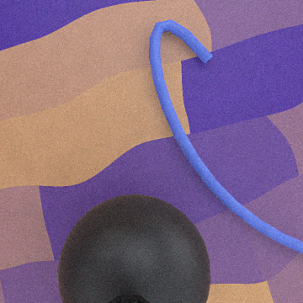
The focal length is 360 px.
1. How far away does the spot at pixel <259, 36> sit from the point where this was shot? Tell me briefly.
Roughly 21.5 centimetres.
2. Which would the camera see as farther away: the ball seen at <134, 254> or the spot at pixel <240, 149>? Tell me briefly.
I'd go with the spot at pixel <240, 149>.
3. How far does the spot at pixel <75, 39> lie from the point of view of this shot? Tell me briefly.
Its depth is about 20.5 centimetres.
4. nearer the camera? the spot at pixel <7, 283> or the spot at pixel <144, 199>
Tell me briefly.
the spot at pixel <144, 199>
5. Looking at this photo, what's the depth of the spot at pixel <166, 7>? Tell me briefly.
Somewhere near 21.0 centimetres.
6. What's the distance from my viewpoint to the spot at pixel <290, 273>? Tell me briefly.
The depth is 21.4 centimetres.
